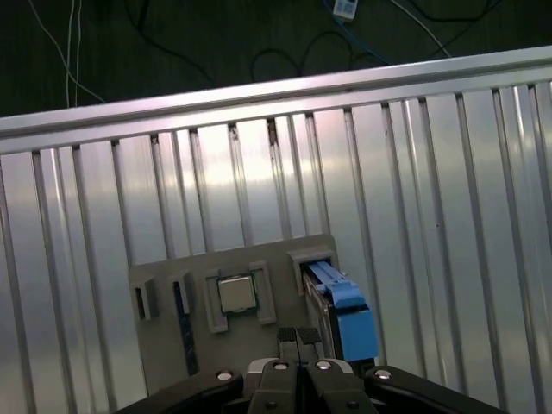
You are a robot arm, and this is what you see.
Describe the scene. A robot gripper reaches over a ridged, silvery metal surface. A grey plate with holders on it carries a square silver chip, a thin dark stick and a part with a bright blue piece. Beyond the metal edge is a dark green floor with loose cables.
What is the depth value of the grey holder at (x=241, y=354) (centimeters)? Reply in plain English. The distance from the camera to the grey holder at (x=241, y=354) is 33.8 cm.
I'd like the distance from the camera to the point at (x=344, y=303). Use centimeters. Reply in plain English. The camera sees the point at (x=344, y=303) at a depth of 18.7 cm.
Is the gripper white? No, it's mostly black.
whether point (x=270, y=362) is farther from the viewer than the chip at (x=236, y=294) No
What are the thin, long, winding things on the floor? Cables.
